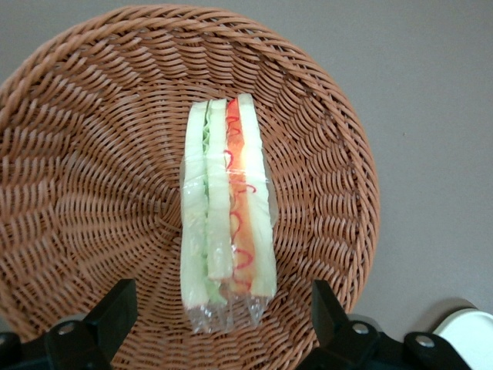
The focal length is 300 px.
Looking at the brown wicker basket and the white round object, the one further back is the white round object.
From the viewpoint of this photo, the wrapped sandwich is fifteen centimetres away.
